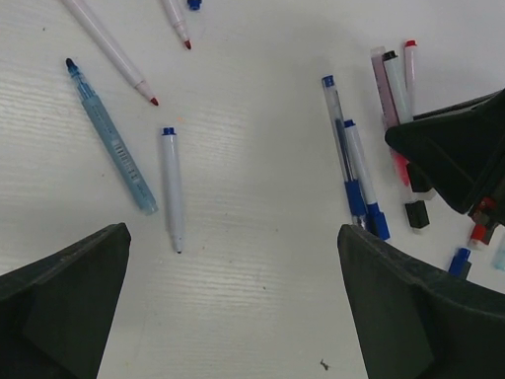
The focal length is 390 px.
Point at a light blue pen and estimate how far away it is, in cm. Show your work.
Position in the image: (95, 110)
Endpoints: (68, 59), (152, 214)
Apparent size = √((152 − 68)² + (214 − 59)²) = 176 px
Actual size ≈ 10.5 cm
Distance = focal length × actual size ÷ apparent size = 390 × 10.5 ÷ 176 = 23.3 cm
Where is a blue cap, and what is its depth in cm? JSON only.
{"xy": [193, 2], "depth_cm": 25.1}
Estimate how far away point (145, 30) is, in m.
0.25
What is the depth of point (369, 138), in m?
0.32
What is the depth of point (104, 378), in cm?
25.4
